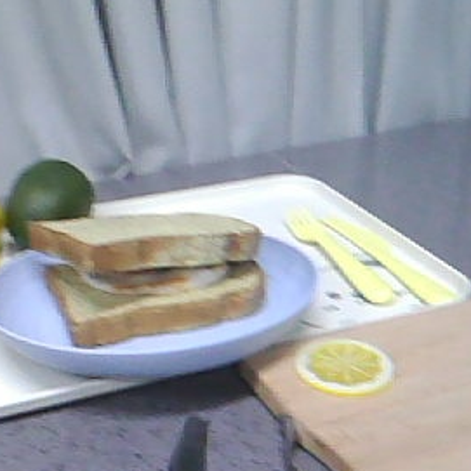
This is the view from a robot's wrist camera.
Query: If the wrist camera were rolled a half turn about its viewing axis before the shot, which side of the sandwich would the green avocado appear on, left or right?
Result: right
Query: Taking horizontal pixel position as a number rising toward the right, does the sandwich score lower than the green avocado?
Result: no
